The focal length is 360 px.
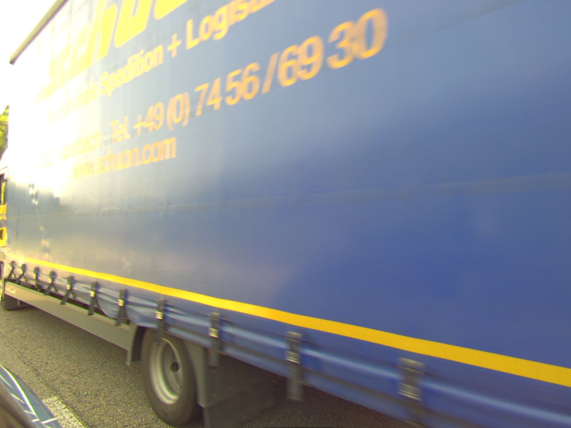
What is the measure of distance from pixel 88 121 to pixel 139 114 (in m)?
0.97

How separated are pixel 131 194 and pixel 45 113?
2321mm

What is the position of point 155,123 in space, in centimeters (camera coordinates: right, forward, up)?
(-93, 258, 63)

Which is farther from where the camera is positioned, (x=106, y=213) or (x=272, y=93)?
(x=106, y=213)

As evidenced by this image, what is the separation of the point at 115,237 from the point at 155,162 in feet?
2.53

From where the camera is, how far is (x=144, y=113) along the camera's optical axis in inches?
105

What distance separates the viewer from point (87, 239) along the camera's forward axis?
129 inches

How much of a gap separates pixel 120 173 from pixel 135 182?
24cm

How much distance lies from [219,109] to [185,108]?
0.22 m

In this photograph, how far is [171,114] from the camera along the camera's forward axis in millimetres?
2392

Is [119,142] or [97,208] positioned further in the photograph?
[97,208]

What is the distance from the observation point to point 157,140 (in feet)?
8.33

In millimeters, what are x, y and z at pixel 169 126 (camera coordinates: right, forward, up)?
(-788, 2457, 582)

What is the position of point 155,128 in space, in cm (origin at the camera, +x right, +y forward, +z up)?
(-93, 258, 59)

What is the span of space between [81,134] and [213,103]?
87.3 inches

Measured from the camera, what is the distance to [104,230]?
303cm

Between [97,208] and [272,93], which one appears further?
[97,208]

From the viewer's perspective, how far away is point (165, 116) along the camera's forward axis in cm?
248

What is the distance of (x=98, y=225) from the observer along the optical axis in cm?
314

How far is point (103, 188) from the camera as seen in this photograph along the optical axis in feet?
10.2

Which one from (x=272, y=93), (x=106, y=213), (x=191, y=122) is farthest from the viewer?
(x=106, y=213)

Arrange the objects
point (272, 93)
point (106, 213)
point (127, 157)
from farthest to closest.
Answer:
point (106, 213) → point (127, 157) → point (272, 93)

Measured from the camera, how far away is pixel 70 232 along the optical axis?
3576 mm
